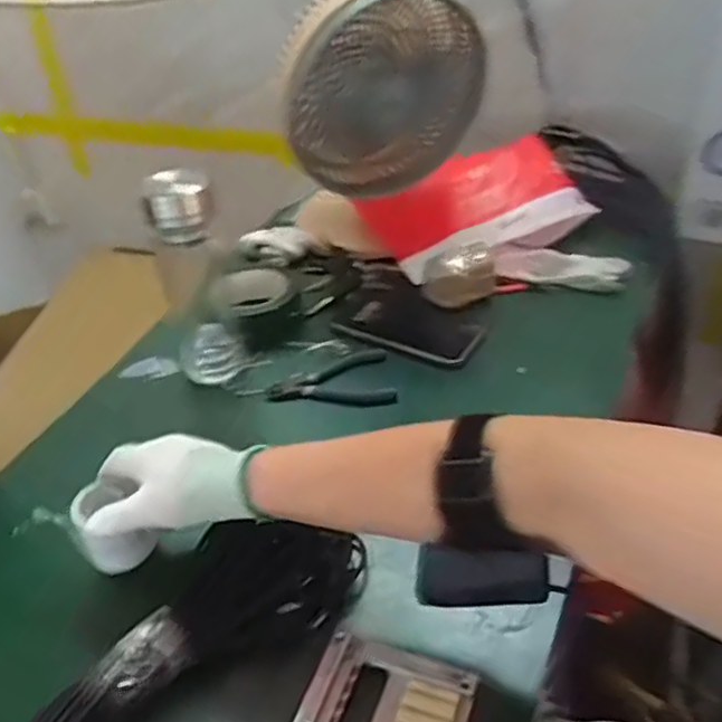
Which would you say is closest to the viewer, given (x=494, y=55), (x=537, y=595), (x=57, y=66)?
(x=537, y=595)

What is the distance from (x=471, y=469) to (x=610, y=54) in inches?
36.49

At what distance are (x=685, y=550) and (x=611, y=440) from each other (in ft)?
0.205

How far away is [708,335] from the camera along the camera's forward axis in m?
1.099

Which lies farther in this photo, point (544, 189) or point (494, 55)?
point (494, 55)

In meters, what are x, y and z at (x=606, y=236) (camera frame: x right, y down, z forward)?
(0.291, -0.148, 0.880)

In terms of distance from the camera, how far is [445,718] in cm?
45.3

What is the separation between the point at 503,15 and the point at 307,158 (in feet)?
1.581

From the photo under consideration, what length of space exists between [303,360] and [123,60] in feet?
3.100

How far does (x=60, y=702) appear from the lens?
1.470ft

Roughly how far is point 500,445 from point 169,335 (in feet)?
1.797

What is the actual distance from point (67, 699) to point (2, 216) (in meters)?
1.493

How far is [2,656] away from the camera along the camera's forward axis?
1.962ft

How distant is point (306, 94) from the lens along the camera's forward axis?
2.451 ft

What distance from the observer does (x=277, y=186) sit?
143.2 centimetres

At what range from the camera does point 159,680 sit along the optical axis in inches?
18.57

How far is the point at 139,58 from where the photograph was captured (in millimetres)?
1370

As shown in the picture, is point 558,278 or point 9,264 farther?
point 9,264

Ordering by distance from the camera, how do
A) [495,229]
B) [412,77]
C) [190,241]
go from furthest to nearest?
[495,229] → [412,77] → [190,241]

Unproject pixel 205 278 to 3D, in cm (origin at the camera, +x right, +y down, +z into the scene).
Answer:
(-18.2, -9.5, 84.7)

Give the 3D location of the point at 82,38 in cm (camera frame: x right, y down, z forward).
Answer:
(-52.2, -60.3, 137.1)

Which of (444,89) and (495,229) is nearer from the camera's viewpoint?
(444,89)

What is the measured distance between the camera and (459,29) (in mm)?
737
